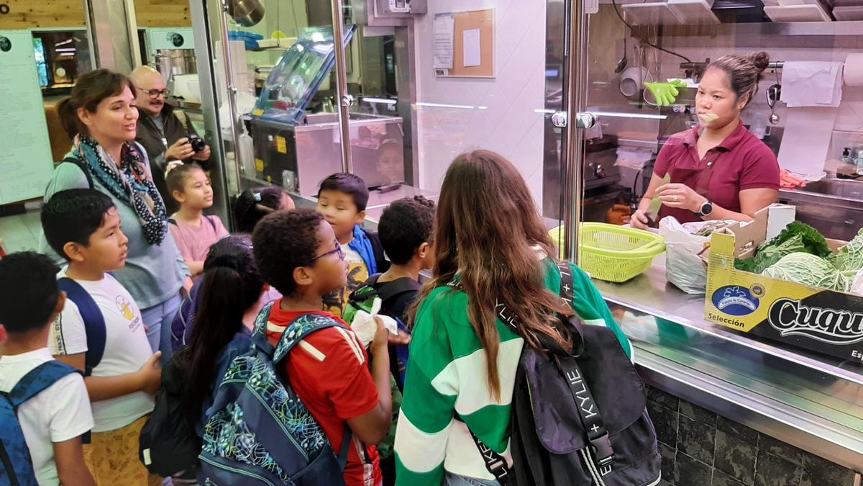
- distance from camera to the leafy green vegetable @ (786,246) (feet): 7.6
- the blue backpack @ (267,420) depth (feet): 7.0
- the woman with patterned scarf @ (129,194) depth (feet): 8.5
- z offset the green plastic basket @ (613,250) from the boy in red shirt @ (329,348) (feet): 1.6
